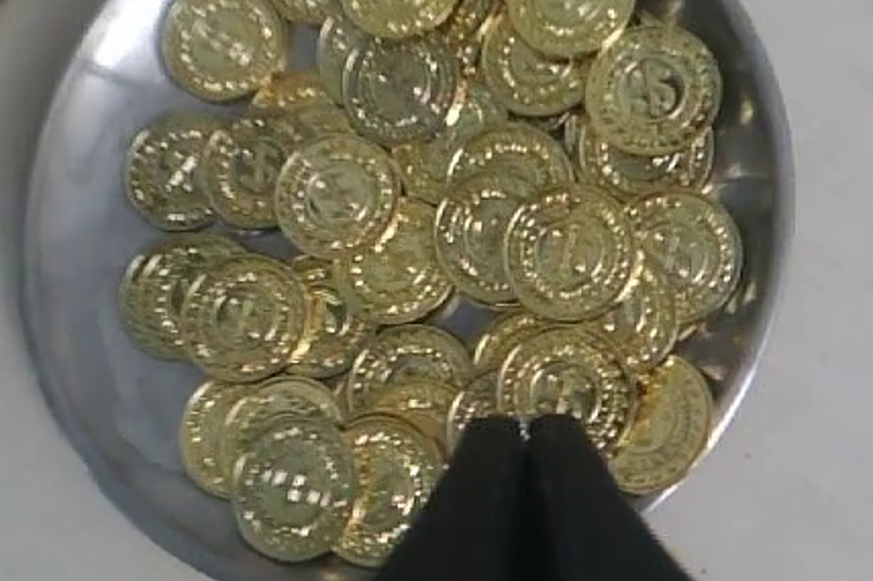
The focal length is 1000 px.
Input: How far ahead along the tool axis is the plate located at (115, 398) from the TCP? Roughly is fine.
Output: That'd be 5 inches.
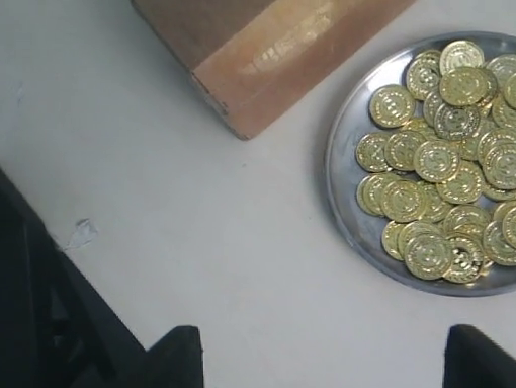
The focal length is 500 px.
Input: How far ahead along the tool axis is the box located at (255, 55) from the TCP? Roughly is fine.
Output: That'd be 11 inches.
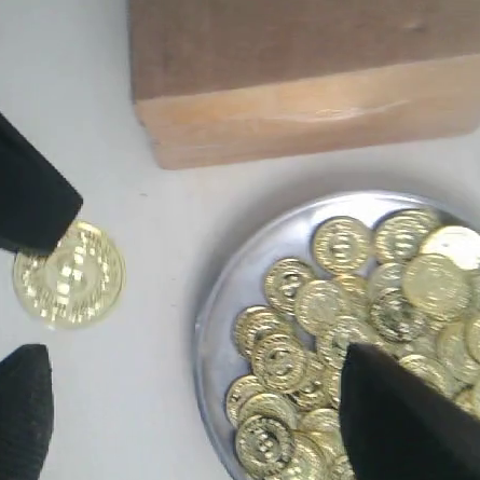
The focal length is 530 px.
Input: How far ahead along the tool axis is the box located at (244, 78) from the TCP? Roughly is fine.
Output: That'd be 6 inches.
